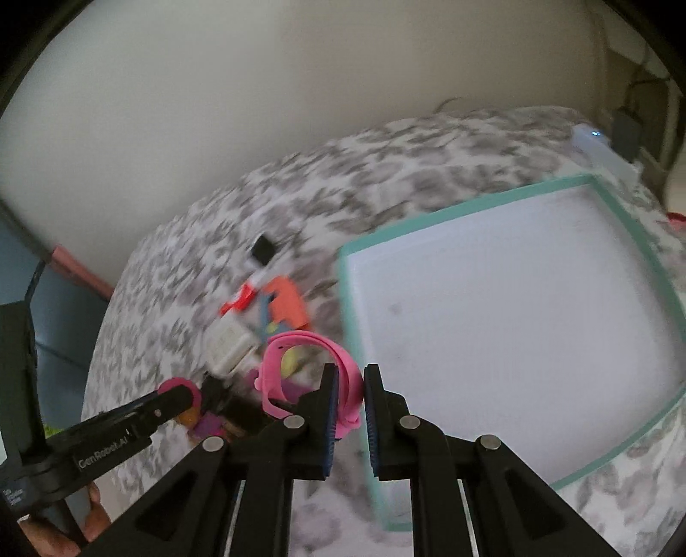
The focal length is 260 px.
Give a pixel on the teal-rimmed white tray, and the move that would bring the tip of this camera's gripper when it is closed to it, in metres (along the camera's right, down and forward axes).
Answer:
[347, 300], offset (-0.001, -0.038, 0.083)

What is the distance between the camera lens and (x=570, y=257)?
0.171m

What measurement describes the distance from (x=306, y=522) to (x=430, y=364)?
16.9 centimetres

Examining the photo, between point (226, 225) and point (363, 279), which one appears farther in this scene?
point (226, 225)

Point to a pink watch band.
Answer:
(309, 368)

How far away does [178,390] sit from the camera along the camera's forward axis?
15.8cm

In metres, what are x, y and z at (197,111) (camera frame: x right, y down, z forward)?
(-0.316, -0.401, 0.379)

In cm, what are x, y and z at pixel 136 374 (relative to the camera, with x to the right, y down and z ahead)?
(-38.0, 13.1, 34.9)

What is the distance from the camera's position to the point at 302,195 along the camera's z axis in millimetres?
360

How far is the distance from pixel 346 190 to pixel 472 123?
0.771 feet

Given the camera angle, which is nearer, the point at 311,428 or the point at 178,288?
the point at 311,428

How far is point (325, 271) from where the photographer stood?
273 mm

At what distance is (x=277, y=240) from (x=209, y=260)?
0.482 ft

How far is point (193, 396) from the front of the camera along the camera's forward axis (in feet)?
0.555

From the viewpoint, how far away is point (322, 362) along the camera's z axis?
228 millimetres

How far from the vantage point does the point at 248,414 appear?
0.696 feet

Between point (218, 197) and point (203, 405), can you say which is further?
point (218, 197)

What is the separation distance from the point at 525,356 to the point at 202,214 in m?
0.616

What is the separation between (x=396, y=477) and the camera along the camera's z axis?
6.5 centimetres
